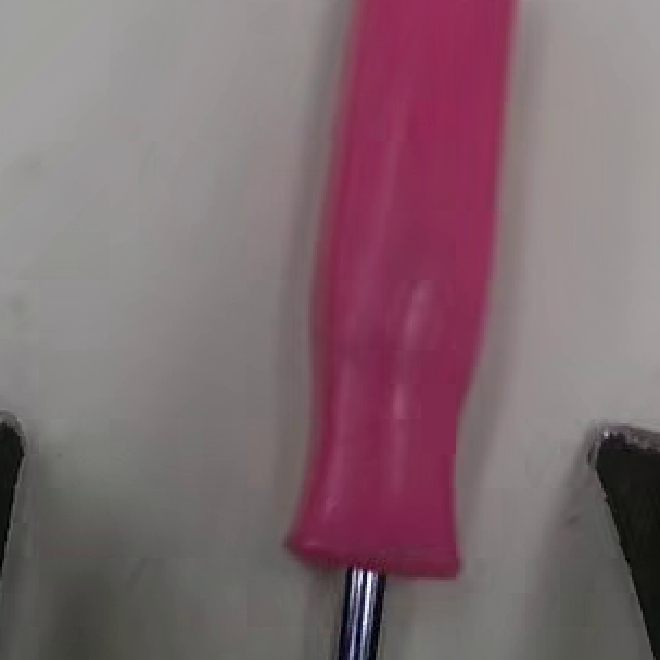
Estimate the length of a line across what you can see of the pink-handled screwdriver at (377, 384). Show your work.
Physical size ≈ 1.7 cm
Opposite edges: (315, 378), (464, 394)
Size in pixels = √((464 - 315)² + (394 - 378)²) = 150 px
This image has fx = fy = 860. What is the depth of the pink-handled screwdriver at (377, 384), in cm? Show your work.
Distance from the camera = focal length · physical size / size in pixels = 860 · 1.7 / 150 = 9.7 cm
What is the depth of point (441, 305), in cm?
9.3
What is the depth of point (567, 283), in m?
0.11
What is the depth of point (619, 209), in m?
0.11
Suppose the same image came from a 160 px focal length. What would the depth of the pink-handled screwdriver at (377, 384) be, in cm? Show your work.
Distance from the camera = focal length · physical size / size in pixels = 160 · 1.7 / 150 = 1.8 cm
